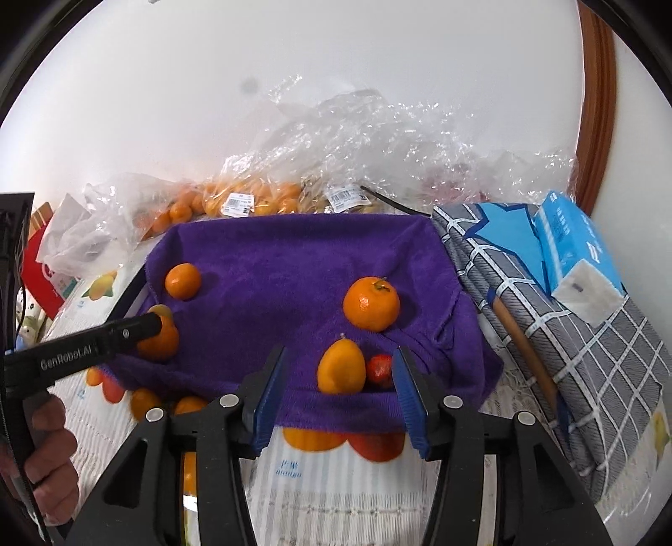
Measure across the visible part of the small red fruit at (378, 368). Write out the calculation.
Physical span ≈ 2.1 cm
Opposite edges: (378, 386), (379, 354)
Span in pixels = sqrt((379 - 378)^2 + (386 - 354)^2) = 32 px
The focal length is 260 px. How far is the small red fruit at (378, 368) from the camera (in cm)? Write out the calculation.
Depth = focal length * physical span / span in pixels = 260 * 2.1 / 32 = 17.1 cm
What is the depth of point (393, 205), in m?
0.308
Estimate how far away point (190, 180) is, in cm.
40.7
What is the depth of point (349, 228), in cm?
28.1
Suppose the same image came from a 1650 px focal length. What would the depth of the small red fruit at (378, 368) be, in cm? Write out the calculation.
Depth = focal length * physical span / span in pixels = 1650 * 2.1 / 32 = 108.3 cm
